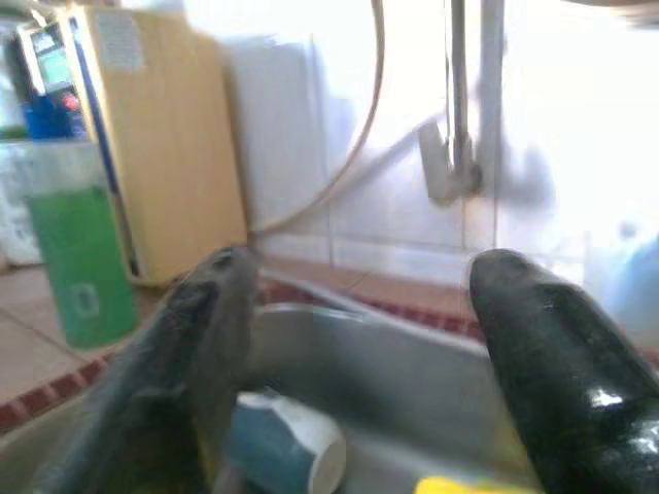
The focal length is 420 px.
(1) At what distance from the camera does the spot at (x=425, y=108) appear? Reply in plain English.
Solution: In this image, the depth of the spot at (x=425, y=108) is roughly 390mm.
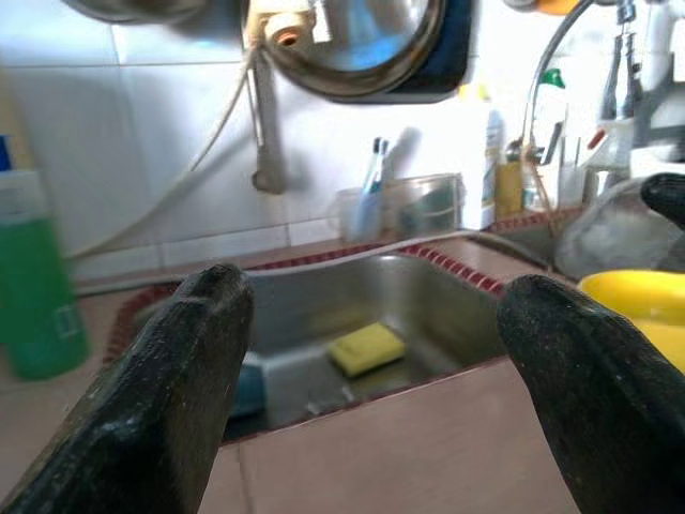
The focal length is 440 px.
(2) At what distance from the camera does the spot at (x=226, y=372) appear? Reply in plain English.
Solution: In this image, the depth of the spot at (x=226, y=372) is roughly 85mm.
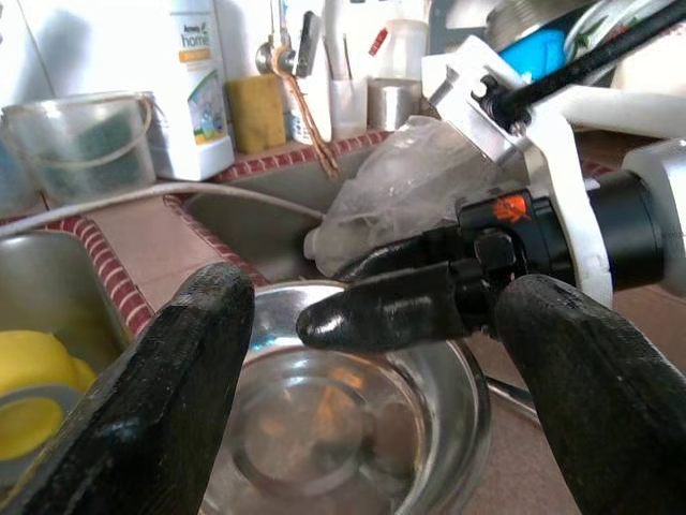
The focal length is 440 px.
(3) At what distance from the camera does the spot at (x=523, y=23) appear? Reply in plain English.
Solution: In this image, the depth of the spot at (x=523, y=23) is roughly 590mm.
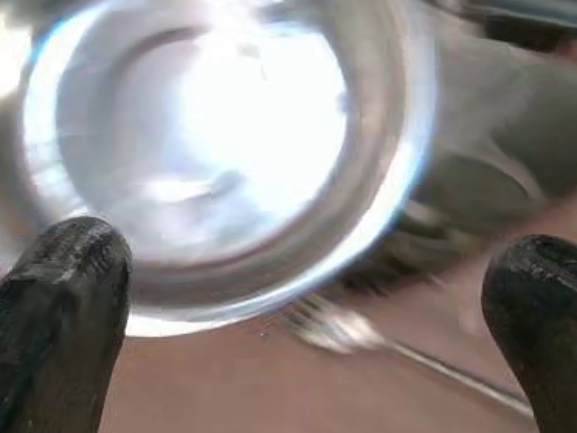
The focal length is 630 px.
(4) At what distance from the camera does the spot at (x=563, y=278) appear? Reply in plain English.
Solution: In this image, the depth of the spot at (x=563, y=278) is roughly 84mm.
